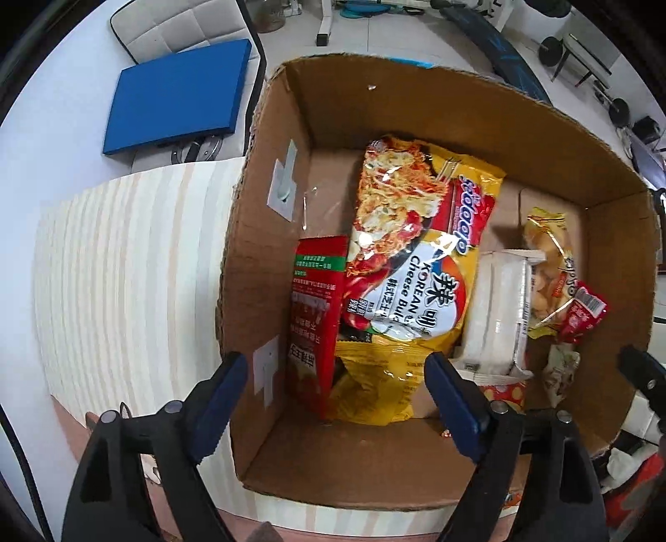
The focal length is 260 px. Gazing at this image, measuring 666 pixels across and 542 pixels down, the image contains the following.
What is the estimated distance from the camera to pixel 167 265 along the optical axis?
0.229 metres

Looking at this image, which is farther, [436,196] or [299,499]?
[436,196]

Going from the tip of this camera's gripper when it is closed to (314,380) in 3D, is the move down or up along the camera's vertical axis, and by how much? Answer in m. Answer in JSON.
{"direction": "down", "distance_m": 0.035}

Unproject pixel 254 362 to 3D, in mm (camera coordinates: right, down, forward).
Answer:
(-45, 48, 139)

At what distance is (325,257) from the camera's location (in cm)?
17.0

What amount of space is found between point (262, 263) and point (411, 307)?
0.099m

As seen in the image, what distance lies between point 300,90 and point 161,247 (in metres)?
0.210

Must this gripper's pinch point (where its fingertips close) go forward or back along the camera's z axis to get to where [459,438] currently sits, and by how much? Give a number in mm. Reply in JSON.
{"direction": "back", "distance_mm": 63}

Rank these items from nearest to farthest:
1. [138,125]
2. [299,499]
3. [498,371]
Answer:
[299,499] → [498,371] → [138,125]

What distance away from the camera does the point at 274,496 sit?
10.6cm

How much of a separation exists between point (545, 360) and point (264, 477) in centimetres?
25.9

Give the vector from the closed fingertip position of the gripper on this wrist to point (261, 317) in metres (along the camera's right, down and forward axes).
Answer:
(-0.041, -0.013, 0.017)

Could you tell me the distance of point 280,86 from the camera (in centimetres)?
11.1

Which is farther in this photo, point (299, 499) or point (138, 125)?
point (138, 125)

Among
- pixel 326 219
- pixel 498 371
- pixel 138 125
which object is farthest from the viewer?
pixel 138 125

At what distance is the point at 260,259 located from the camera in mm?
138

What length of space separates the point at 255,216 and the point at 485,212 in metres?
0.161

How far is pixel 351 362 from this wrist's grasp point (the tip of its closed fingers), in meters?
0.048

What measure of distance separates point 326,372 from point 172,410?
0.376ft

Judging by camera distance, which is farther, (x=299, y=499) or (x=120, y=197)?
(x=120, y=197)

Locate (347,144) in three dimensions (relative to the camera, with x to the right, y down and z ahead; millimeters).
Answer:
(13, -112, 191)

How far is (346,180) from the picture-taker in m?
0.201

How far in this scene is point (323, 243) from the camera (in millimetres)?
175

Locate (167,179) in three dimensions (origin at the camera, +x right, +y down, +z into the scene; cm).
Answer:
(-18.4, -11.3, 22.8)

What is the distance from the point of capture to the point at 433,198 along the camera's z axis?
163 millimetres

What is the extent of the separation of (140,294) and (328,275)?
0.228 metres

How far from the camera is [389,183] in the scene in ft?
0.550
